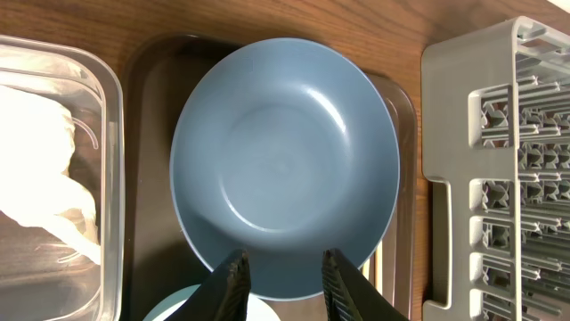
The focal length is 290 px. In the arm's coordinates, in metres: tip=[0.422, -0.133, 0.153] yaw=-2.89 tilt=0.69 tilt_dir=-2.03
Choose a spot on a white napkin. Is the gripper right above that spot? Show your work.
White napkin: pixel (40, 193)
Where the gripper would land: (198, 213)
Error right in the image ≈ -0.093 m
Error up in the image ≈ 0.017 m
Image right, in the arm's axes = (cos(yaw), sin(yaw)) = (cos(-2.89), sin(-2.89)) = (-0.969, -0.249)
Image up, in the arm's axes = (-sin(yaw), cos(yaw)) = (0.249, -0.969)
Move = error right · image right + error up · image up = -0.093 · (-0.969, -0.249) + 0.017 · (0.249, -0.969) = (0.094, 0.007) m
Target = tip + move = (0.422, -0.133) + (0.094, 0.007) = (0.516, -0.126) m
Length of the move = √(0.094² + 0.007²) = 0.094 m
Lined up (within 0.02 m)? 0.094 ≥ 0.02, so no
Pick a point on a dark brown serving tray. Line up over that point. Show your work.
Dark brown serving tray: pixel (173, 61)
Where the gripper would land: (198, 213)
Error right in the image ≈ -0.018 m
Error up in the image ≈ 0.117 m
Image right, in the arm's axes = (cos(yaw), sin(yaw)) = (cos(-2.89), sin(-2.89)) = (-0.969, -0.249)
Image up, in the arm's axes = (-sin(yaw), cos(yaw)) = (0.249, -0.969)
Move = error right · image right + error up · image up = -0.018 · (-0.969, -0.249) + 0.117 · (0.249, -0.969) = (0.047, -0.109) m
Target = tip + move = (0.422, -0.133) + (0.047, -0.109) = (0.469, -0.242) m
Length of the move = √(0.047² + (-0.109)²) = 0.119 m
Lined up to begin with (within 0.02 m)? 0.119 ≥ 0.02, so no
